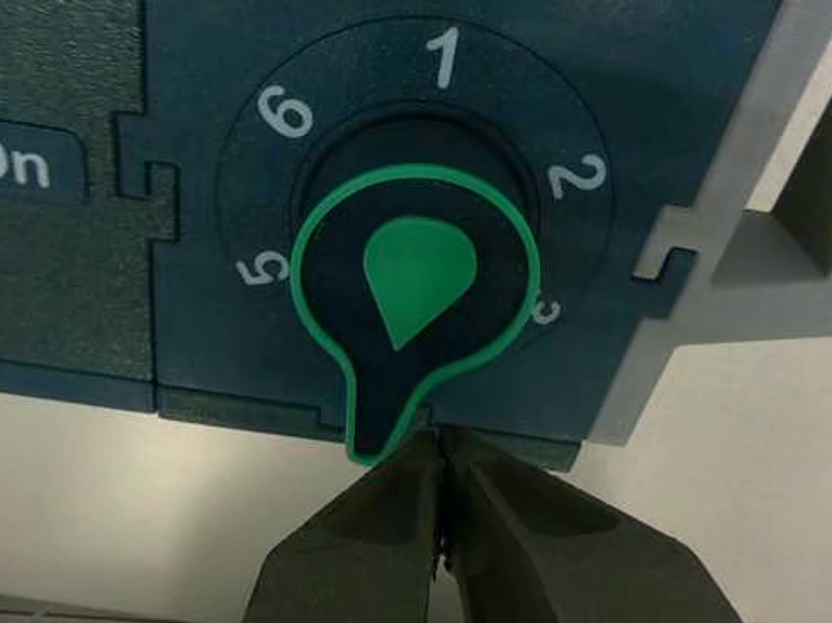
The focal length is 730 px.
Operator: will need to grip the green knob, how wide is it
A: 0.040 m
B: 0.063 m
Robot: A
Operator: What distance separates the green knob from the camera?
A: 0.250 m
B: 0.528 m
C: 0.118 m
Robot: C
